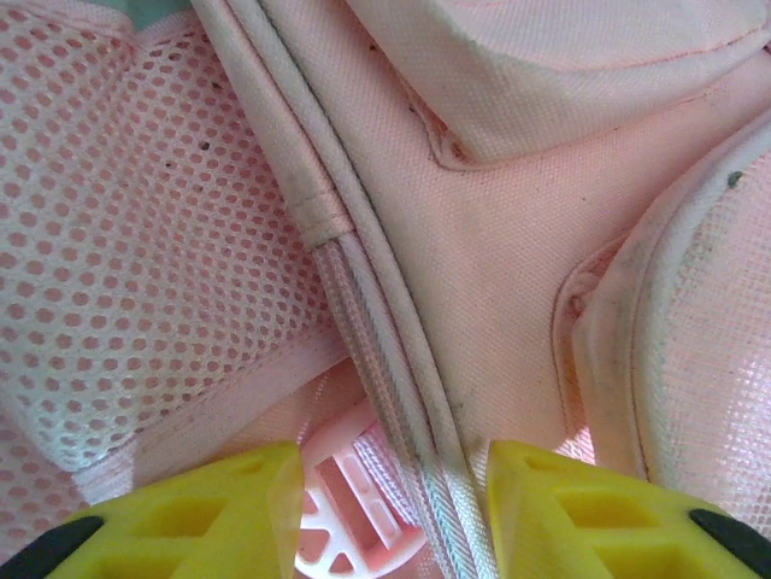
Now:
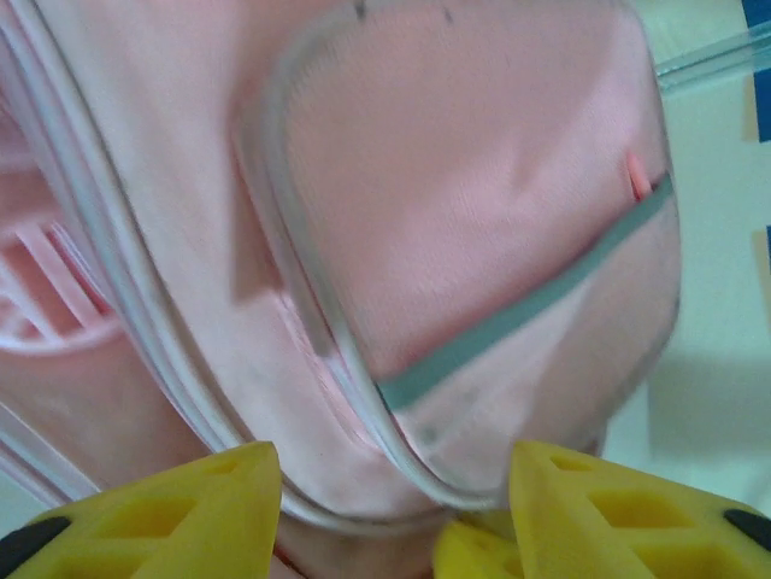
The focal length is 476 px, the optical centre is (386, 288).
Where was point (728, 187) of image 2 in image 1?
out of view
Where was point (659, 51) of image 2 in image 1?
out of view
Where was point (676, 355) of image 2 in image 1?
out of view
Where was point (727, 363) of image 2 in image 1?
out of view
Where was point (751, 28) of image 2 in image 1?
out of view
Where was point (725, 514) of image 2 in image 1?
on the gripper
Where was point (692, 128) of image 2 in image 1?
out of view
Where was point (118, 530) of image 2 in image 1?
on the gripper
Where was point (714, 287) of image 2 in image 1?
out of view
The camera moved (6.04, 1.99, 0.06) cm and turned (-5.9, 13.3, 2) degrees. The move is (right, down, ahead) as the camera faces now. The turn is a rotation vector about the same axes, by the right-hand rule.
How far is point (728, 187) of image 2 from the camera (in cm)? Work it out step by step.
Same point in image 1: out of view, so can't triangulate
Depth: about 61.0 cm
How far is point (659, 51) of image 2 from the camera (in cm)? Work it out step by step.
Same point in image 1: out of view, so can't triangulate
Depth: about 62.4 cm
